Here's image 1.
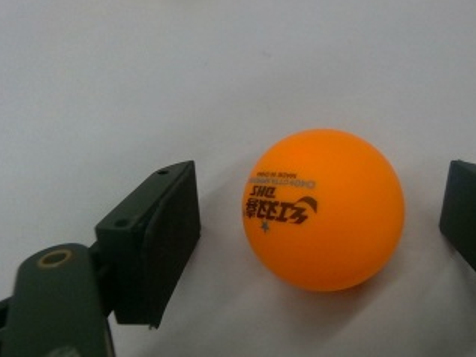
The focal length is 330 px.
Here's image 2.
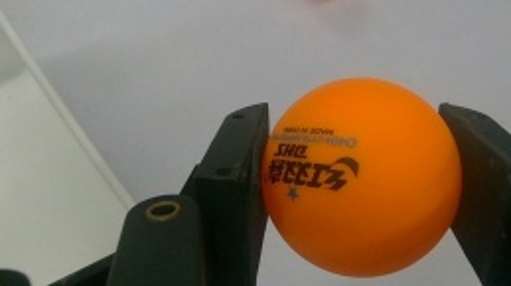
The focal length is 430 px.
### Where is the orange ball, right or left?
Right.

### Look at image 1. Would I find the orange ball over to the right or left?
Right.

